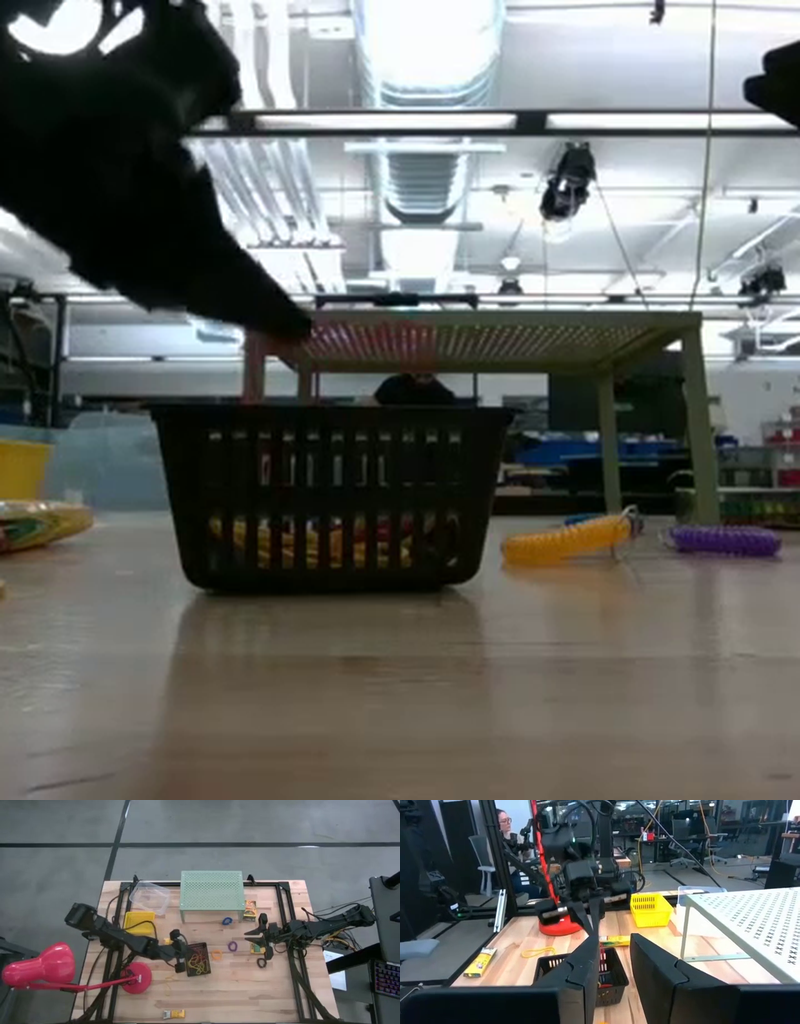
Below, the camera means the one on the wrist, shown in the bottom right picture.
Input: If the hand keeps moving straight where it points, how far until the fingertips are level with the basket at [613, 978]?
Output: 230 millimetres
